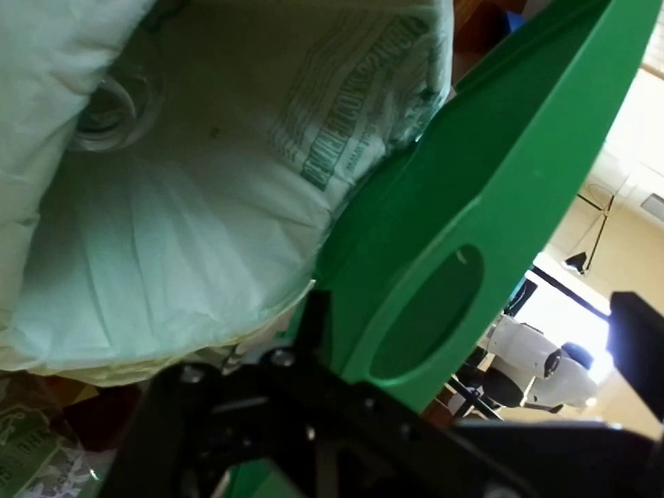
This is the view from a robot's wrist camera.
Operator: What's the range from the camera to the spot at [35, 337]? Use a full sentence.
Robot: The spot at [35, 337] is at a depth of 23.2 centimetres.
Operator: What's the extra depth of the spot at [278, 112] beyond the spot at [10, 106]? Use a full sentence.
Robot: Along the viewing axis, the spot at [278, 112] lies beyond the spot at [10, 106] by 15.0 centimetres.
Operator: What's the camera depth reading for the spot at [121, 434]? Use a full sentence.
Robot: The scene depth at the spot at [121, 434] is 49.3 centimetres.
